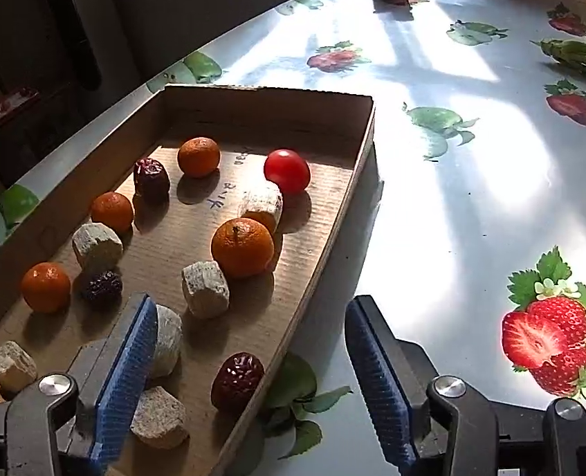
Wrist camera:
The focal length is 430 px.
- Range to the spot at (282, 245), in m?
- 0.263 metres
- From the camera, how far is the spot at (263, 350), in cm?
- 21.4 centimetres
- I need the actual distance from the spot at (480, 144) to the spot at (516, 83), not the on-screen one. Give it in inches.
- 4.9 inches
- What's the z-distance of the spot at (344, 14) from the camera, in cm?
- 55.4 centimetres
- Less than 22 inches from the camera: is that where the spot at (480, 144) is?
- yes
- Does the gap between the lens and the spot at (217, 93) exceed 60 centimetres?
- no
